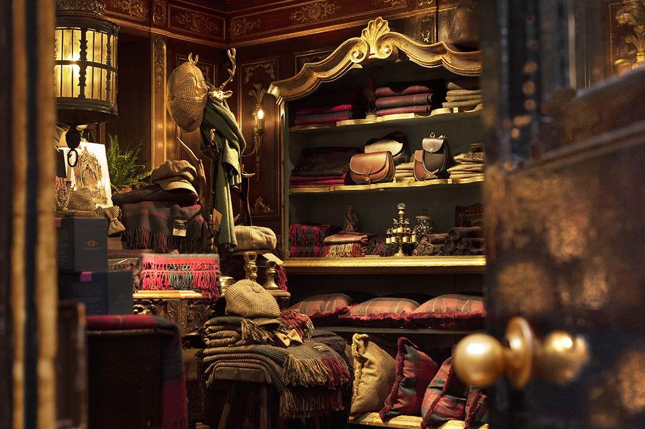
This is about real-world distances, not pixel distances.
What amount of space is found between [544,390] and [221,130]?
3.95 m

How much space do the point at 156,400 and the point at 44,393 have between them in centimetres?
117

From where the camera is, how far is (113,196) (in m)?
4.36

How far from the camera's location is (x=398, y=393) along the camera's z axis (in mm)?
4932

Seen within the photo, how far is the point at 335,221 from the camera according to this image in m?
5.96

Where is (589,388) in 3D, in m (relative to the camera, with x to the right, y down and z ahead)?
(0.21, 0.14, 0.68)

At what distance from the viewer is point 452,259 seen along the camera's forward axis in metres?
5.06

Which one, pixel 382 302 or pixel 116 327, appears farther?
pixel 382 302

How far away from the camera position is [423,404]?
4.78m

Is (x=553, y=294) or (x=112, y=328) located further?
(x=112, y=328)

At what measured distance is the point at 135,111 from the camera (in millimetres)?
6152

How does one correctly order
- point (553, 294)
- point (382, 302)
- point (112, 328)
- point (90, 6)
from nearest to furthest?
point (553, 294)
point (112, 328)
point (90, 6)
point (382, 302)

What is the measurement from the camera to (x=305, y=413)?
353cm

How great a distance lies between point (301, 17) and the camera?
20.2 ft

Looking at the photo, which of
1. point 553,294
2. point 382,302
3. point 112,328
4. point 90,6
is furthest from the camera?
point 382,302

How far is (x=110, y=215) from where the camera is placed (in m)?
4.12

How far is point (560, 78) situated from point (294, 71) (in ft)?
18.0

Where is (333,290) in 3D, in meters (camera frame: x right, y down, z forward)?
(0.07, 0.52, 5.92)

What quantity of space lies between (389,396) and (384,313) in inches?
19.9

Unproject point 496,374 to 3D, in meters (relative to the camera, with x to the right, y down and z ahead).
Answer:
(0.15, 0.14, 0.73)

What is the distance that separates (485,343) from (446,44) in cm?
460

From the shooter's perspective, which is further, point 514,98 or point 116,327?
point 116,327

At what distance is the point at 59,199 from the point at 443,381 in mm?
2336
